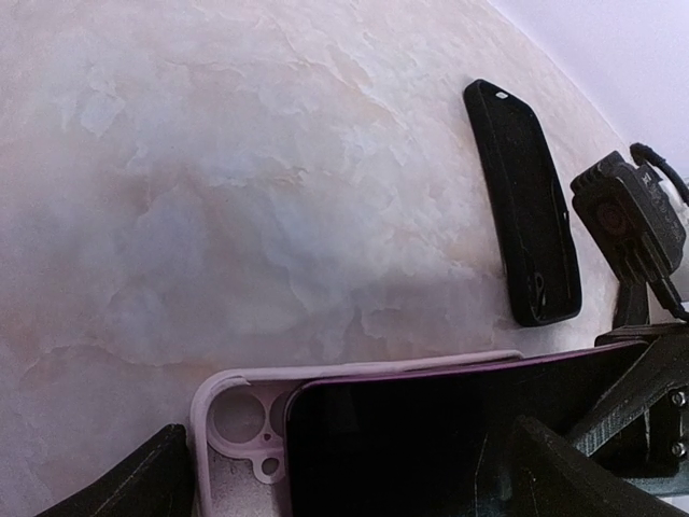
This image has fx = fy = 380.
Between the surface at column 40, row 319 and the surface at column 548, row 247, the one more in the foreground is the surface at column 40, row 319.
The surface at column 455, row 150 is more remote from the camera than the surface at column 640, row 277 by three inches.
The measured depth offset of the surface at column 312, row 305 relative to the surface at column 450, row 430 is one inch.
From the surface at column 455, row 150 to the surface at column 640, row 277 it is four inches.
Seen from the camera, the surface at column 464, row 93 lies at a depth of eight inches.
